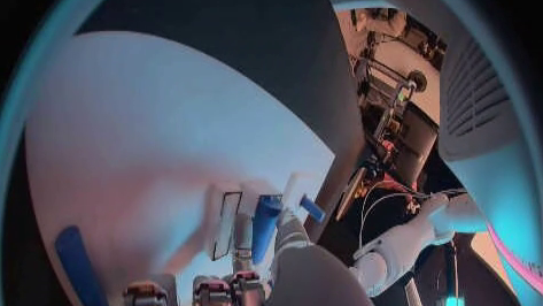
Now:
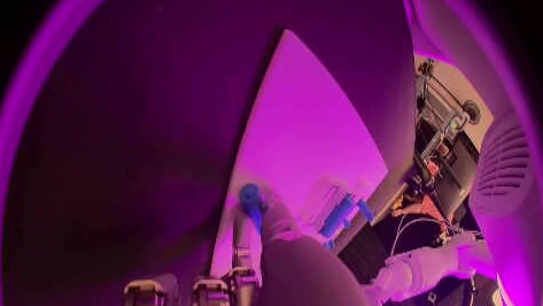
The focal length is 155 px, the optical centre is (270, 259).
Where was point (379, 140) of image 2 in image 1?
[304, 111]
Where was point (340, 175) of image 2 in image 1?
[247, 174]
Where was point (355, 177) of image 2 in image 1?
[281, 171]
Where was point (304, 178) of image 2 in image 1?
[169, 201]
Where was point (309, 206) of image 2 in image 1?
[208, 233]
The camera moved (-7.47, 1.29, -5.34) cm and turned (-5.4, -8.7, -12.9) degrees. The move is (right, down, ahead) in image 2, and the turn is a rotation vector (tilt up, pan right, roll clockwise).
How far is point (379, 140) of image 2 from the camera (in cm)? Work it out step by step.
Same point in image 1: (304, 111)
Lens distortion: too large to triangulate
Depth by eye: about 16.9 cm
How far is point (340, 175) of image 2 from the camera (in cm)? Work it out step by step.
Same point in image 1: (247, 174)
Lens distortion: too large to triangulate
Depth by eye: about 17.5 cm
